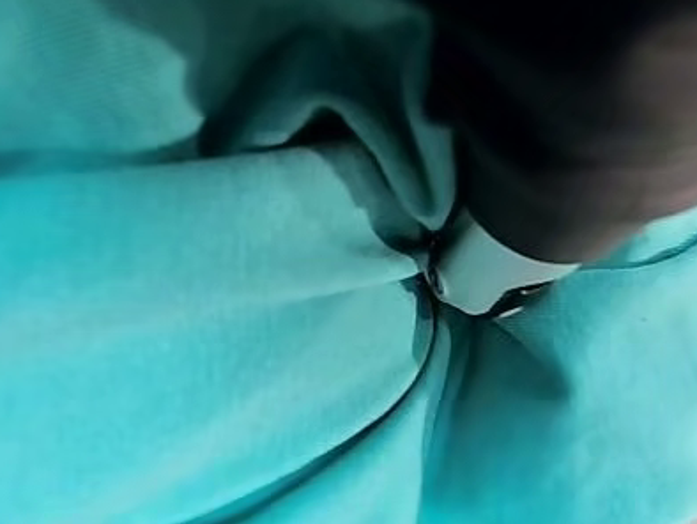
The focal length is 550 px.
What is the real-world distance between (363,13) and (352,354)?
54 mm

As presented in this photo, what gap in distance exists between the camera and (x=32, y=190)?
0.254 feet

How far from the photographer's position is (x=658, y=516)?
0.365 feet

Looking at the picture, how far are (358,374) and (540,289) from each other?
0.124 feet

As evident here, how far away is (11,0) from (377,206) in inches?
2.17

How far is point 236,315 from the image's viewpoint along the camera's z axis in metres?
0.09

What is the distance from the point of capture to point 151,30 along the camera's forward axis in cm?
7.8

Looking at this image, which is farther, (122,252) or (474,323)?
(474,323)

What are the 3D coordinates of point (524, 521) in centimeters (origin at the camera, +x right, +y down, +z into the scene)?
(3.5, 5.2, 11.1)

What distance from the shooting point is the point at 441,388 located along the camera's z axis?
0.377 feet

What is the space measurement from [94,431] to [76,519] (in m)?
0.01

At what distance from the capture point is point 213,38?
0.265 ft

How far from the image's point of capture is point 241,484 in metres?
0.10

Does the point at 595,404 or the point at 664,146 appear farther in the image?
the point at 595,404

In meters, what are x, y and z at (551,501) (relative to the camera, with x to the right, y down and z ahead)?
(0.040, 0.047, 0.108)

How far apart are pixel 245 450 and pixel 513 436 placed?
0.171ft

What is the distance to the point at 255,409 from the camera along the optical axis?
0.295ft

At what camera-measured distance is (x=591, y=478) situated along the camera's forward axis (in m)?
0.11

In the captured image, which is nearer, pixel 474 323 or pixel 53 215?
pixel 53 215

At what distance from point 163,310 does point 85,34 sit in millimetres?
39

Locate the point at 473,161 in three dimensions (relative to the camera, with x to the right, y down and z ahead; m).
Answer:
(0.019, -0.016, 0.084)
